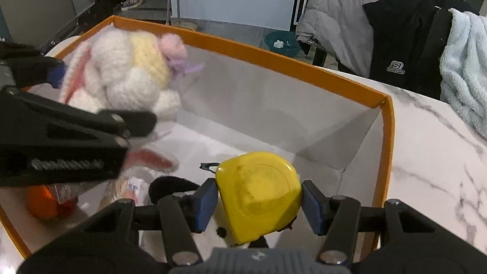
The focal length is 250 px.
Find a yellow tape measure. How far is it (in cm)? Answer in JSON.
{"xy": [259, 195], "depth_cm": 12.1}
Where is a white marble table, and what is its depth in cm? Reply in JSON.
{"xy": [433, 154], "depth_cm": 28.3}
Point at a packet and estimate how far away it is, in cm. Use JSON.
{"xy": [130, 191], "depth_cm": 19.5}
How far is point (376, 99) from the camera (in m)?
0.175
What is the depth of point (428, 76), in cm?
43.0
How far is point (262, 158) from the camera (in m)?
0.126
